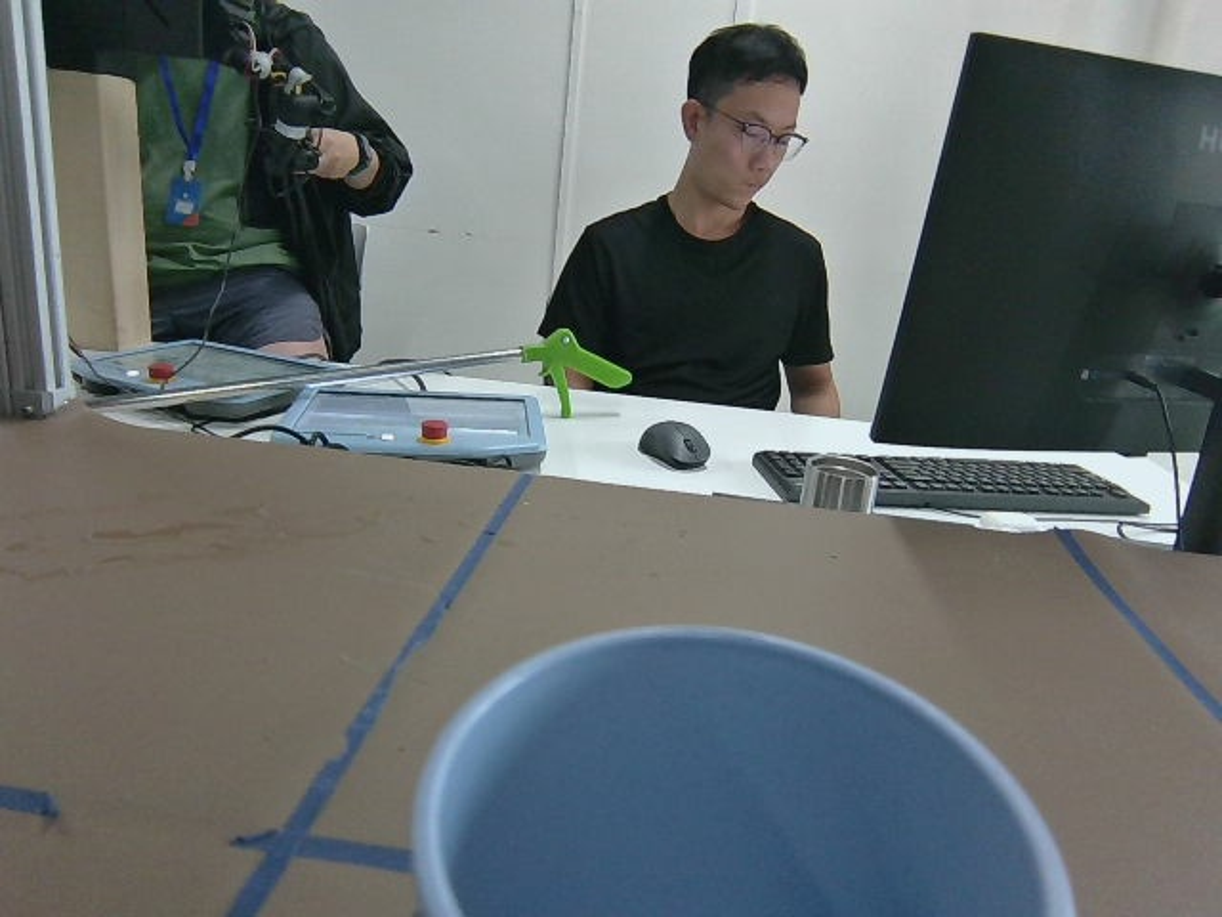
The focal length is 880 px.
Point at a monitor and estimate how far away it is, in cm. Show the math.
Pixel: (1066, 277)
Edge pixels: (1056, 448), (1153, 65)
Apparent size = √((1153 − 1056)² + (448 − 65)²) = 395 px
True size ≈ 30.1 cm
Depth = focal length × true size / apparent size = 880 × 30.1 / 395 = 67.1 cm
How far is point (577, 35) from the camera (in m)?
2.356
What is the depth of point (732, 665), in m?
0.178
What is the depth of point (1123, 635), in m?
0.510
